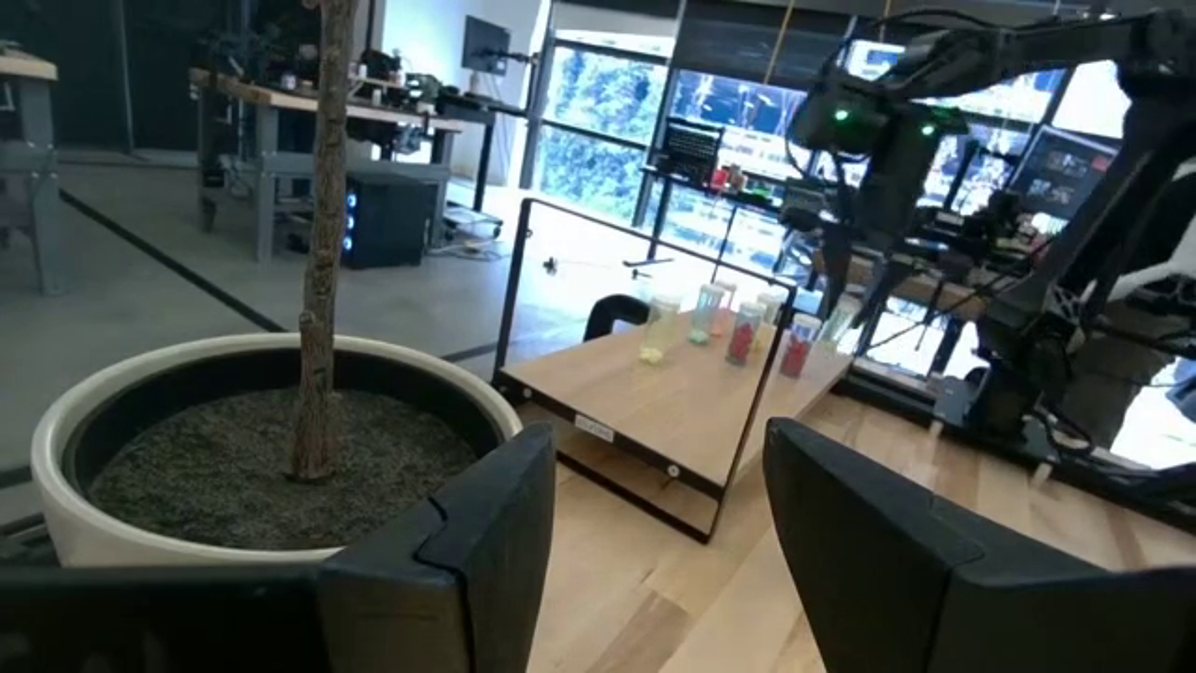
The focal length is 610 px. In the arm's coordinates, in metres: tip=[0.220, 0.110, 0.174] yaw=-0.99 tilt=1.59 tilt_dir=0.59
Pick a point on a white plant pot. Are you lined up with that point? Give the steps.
White plant pot: pixel (98, 541)
Spot straight below the gripper: below the picture
Gap right in the picture: about -0.112 m
Gap up in the picture: about 0.012 m
Picture right, in the arm's axes = (cos(yaw), sin(yaw)) = (cos(-0.99), sin(-0.99)) = (0.549, -0.836)
Picture up, in the arm's axes = (-sin(yaw), cos(yaw)) = (0.836, 0.549)
Move = gap right * picture right + gap up * picture up = -0.112 * (0.549, -0.836) + 0.012 * (0.836, 0.549) = (-0.051, 0.100) m
New position = tip + move = (0.220, 0.110) + (-0.051, 0.100) = (0.169, 0.210) m
Length of the move = sqrt((-0.051)^2 + 0.100^2) = 0.112 m
Lined up (within 0.02 m)? 0.112 >= 0.02, so no
